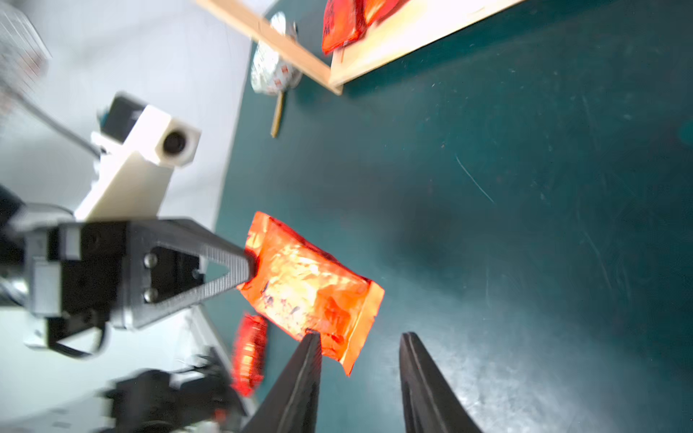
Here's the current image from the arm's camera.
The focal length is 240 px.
Query: What's the span of the red sachet seen at (304, 291) along its longest direction, in millimetres? Roughly is fine.
Result: 83 mm
Query: How much jaw opening does the red sachet seen at (304, 291) require, in millimetres? Roughly is fine.
Result: 51 mm
